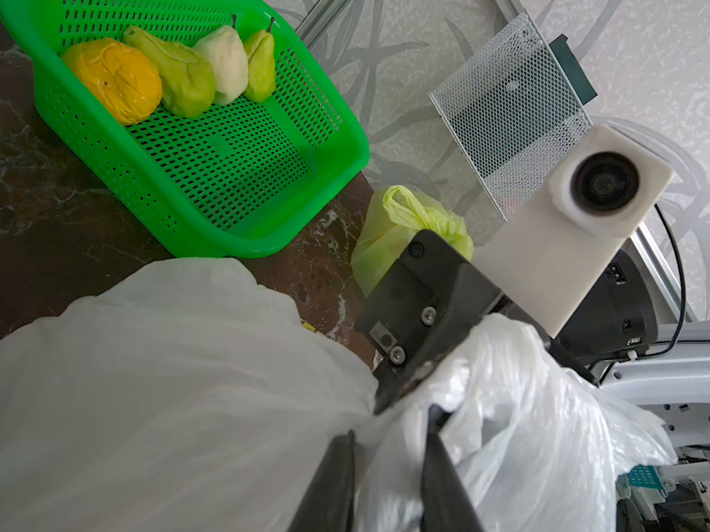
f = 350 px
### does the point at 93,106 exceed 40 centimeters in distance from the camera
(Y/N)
N

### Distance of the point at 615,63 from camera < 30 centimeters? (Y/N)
N

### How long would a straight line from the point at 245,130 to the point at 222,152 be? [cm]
6.6

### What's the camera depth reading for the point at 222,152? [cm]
45.8

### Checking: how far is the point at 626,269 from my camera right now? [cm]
19.3

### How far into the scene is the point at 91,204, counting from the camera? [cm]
32.9

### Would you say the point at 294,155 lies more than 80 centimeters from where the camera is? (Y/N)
N

